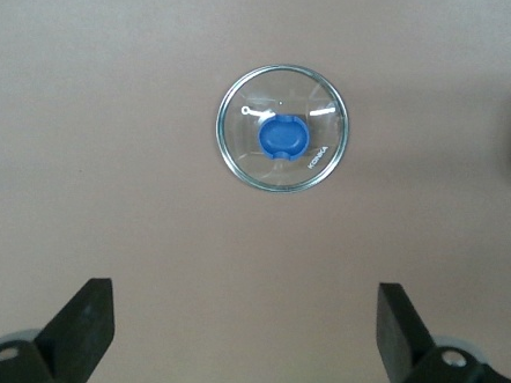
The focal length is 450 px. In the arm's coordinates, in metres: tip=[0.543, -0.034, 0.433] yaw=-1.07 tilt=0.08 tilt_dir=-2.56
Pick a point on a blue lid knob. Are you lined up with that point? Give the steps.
Blue lid knob: at (284, 133)
Going straight down, the gripper lands at: (263, 139)
Gap right in the image: about 0.025 m
Gap up in the image: about 0.008 m
Image right, in the arm's axes = (cos(yaw), sin(yaw)) = (cos(-1.07), sin(-1.07)) = (0.480, -0.877)
Image up, in the arm's axes = (-sin(yaw), cos(yaw)) = (0.877, 0.480)
Move = gap right * image right + gap up * image up = 0.025 * (0.480, -0.877) + 0.008 * (0.877, 0.480) = (0.019, -0.018) m
Target = tip + move = (0.543, -0.034) + (0.019, -0.018) = (0.562, -0.052) m
Length of the move = sqrt(0.019^2 + (-0.018)^2) = 0.026 m
Lined up (within 0.02 m)? 0.026 >= 0.02, so no
